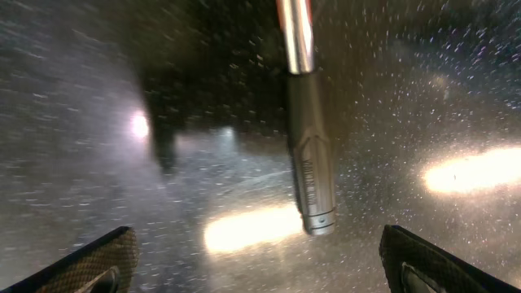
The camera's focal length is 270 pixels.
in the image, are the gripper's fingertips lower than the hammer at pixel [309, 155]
yes

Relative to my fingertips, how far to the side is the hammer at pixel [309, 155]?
right: 0.023 m

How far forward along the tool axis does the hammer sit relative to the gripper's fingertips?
0.039 m

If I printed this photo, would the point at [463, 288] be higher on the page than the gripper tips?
no

